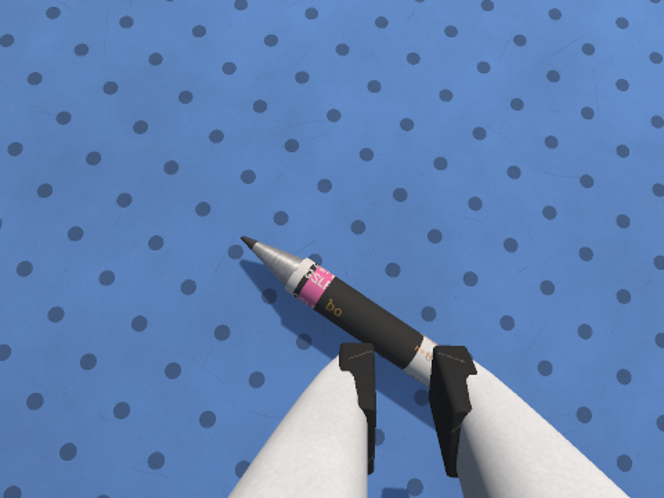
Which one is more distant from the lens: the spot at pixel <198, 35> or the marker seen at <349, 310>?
spot at pixel <198, 35>
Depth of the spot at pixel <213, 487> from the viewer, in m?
0.151
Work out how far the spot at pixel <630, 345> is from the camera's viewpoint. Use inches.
6.0
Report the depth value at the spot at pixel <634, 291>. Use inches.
6.1
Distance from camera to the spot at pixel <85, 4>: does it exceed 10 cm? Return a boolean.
True
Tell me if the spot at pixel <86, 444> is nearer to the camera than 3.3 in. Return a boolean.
False
